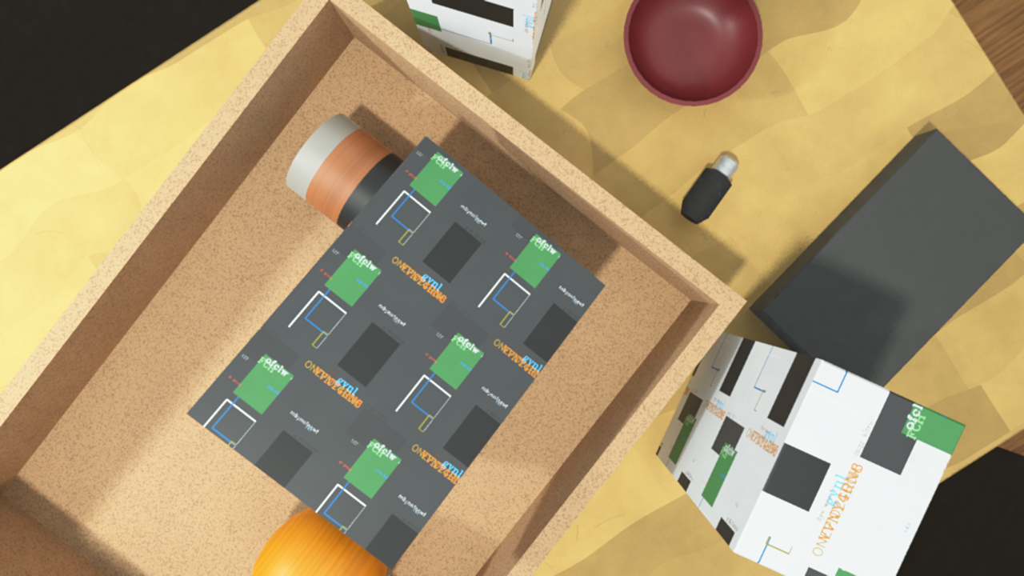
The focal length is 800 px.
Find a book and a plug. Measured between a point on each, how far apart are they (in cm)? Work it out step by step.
Book: pixel (400, 353), depth ≈ 41.3 cm
Plug: pixel (709, 190), depth ≈ 50.2 cm
Gap across the image ≈ 20.6 cm
Depth gap = 50.2 − 41.3 = 8.9 cm
Straight-line distance = √(gap across the image² + depth gap²) = √(20.6² + 8.9²) = 22.4 cm
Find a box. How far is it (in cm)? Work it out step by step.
Pixel: (894, 262)
Edge pixels: (839, 215), (948, 320)
Span in pixels = √((948 − 839)² + (320 − 215)²) = 151 px
Physical span ≈ 9.3 cm
Depth = focal length × physical span ÷ span in pixels = 800 × 9.3 ÷ 151 = 49.3 cm
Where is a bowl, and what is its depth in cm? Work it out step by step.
Pixel: (693, 47)
Edge pixels: (626, 53), (760, 53)
Span in pixels = 760 − 626 = 134 px
Physical span ≈ 8.3 cm
Depth = focal length × physical span ÷ span in pixels = 800 × 8.3 ÷ 134 = 49.6 cm
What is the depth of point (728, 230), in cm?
52.3
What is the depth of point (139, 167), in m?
0.522
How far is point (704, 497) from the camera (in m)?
0.403
